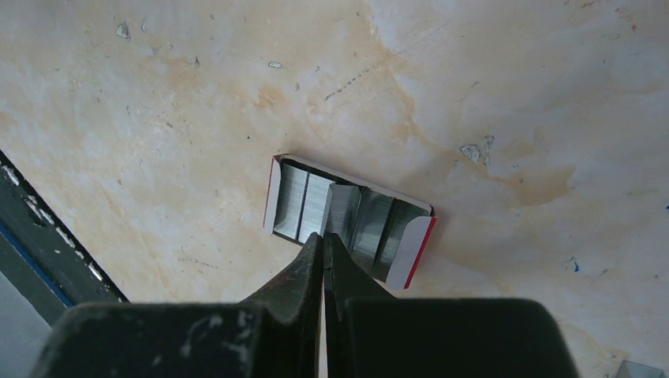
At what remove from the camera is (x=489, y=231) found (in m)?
0.135

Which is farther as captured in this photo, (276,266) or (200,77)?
(276,266)

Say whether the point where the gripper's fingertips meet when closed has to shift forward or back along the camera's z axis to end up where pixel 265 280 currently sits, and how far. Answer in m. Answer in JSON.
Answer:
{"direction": "forward", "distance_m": 0.045}

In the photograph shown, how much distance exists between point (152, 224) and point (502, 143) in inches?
7.88

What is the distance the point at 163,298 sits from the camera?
0.239 m

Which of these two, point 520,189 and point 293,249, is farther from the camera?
point 293,249

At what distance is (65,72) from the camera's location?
190mm

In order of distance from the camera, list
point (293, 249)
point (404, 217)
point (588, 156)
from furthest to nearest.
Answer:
point (293, 249) > point (404, 217) > point (588, 156)

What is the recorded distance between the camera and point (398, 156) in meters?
0.137

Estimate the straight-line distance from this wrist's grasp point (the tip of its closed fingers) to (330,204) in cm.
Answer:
1.5

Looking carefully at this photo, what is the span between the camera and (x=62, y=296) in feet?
0.947

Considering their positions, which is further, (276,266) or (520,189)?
(276,266)

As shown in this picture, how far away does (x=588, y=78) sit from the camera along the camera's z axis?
0.105 metres

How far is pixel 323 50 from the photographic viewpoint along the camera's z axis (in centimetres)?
13.2

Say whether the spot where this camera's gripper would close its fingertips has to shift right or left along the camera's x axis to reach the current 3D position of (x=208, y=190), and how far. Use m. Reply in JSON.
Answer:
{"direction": "left", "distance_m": 0.064}

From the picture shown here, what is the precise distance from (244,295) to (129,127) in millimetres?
116

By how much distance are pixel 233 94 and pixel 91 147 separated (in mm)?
116

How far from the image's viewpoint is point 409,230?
0.140 meters

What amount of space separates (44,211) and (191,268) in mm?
139

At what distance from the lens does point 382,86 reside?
12.9 cm

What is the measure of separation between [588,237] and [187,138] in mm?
181

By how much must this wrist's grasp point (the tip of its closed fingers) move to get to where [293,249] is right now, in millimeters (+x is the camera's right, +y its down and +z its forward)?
(-17, 9, 27)

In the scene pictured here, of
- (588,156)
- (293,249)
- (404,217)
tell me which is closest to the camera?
(588,156)

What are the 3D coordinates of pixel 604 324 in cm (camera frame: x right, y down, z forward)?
(10.5, 5.2, 13.1)

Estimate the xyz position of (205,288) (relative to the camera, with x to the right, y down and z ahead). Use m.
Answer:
(-0.083, 0.062, 0.217)

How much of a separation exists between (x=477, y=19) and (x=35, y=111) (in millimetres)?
258

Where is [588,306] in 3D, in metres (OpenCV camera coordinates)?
(0.098, 0.045, 0.131)
